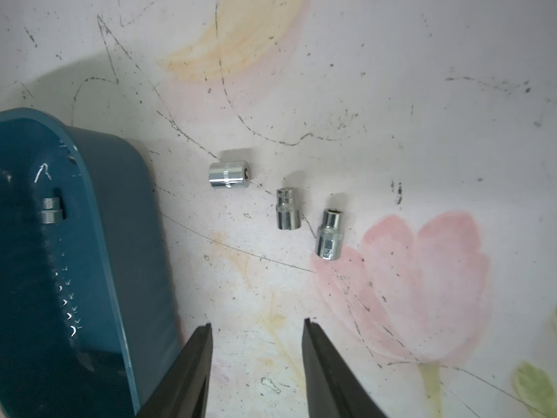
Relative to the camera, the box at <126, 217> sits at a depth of 14.6 centimetres.
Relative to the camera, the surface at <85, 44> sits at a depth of 17.6 centimetres.
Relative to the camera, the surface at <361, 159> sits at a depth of 15.7 centimetres.
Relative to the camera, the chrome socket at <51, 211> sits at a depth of 20.7 centimetres.
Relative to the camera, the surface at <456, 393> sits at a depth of 17.4 centimetres.
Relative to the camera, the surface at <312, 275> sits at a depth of 17.8 centimetres.
